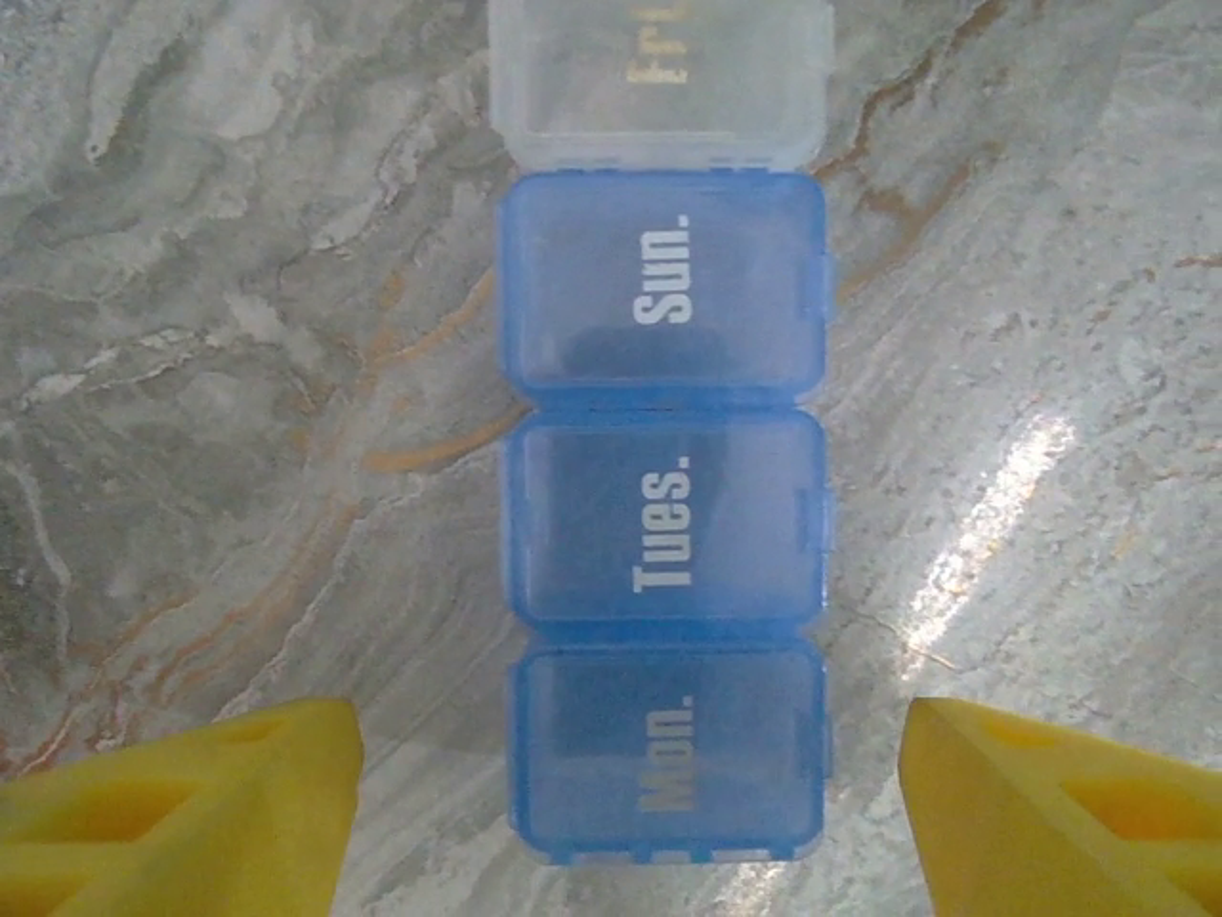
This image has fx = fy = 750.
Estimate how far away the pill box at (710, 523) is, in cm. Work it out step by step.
Physical size ≈ 4.1 cm
Edges: (504, 527), (829, 522)
Apparent size = √((829 − 504)² + (527 − 522)²) = 325 px
Depth = focal length × physical size ÷ apparent size = 750 × 4.1 ÷ 325 = 9.5 cm
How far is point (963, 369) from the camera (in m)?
0.113
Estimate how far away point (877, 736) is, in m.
0.116
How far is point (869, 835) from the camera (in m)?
0.117
